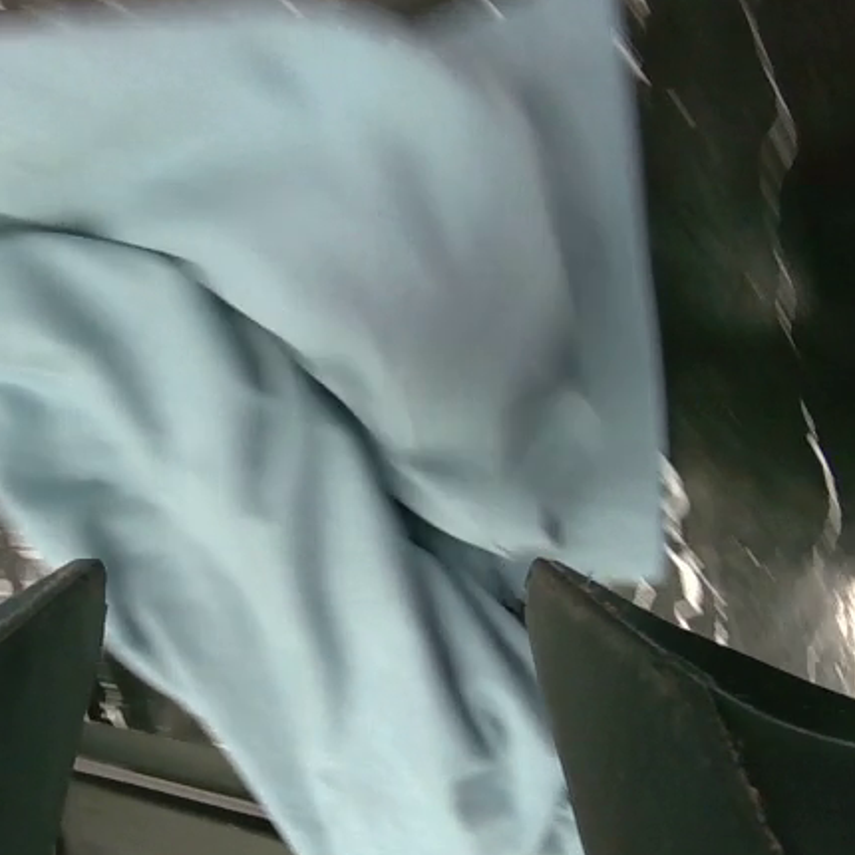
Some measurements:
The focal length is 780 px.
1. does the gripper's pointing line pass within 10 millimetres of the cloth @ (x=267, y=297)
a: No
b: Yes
a
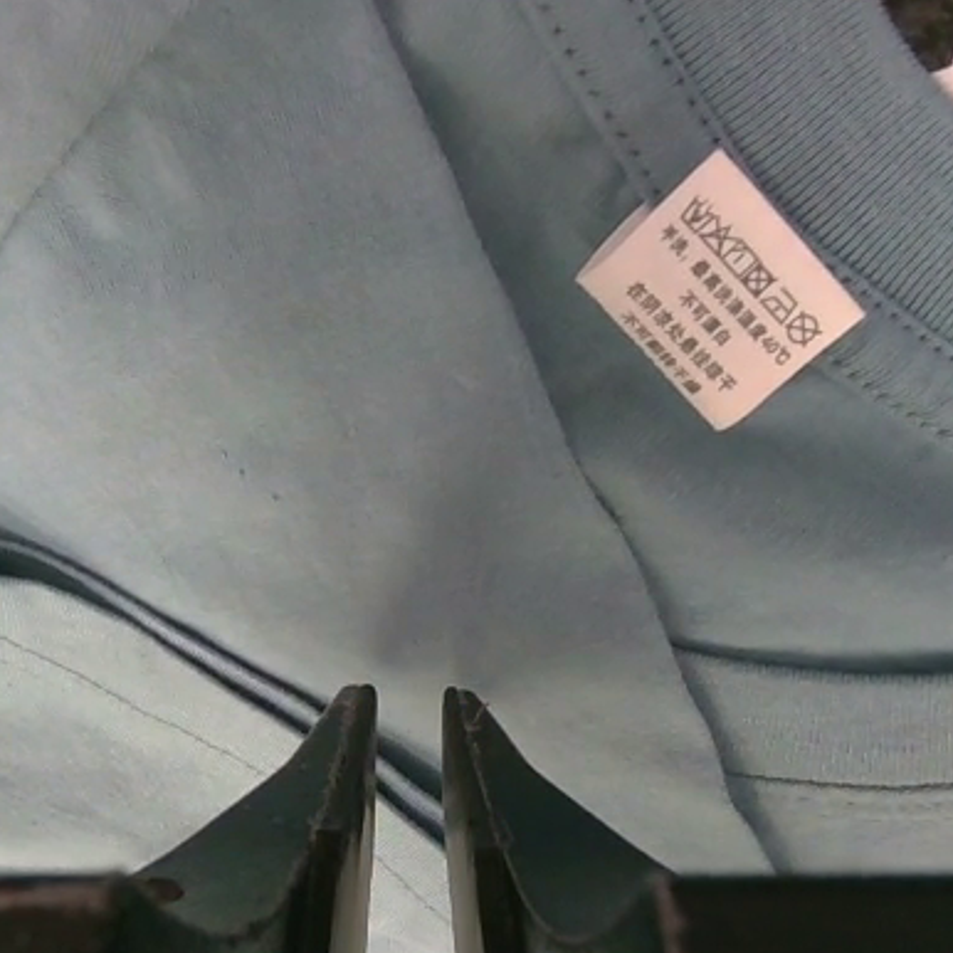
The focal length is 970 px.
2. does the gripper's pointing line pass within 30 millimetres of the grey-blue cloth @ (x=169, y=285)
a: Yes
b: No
b
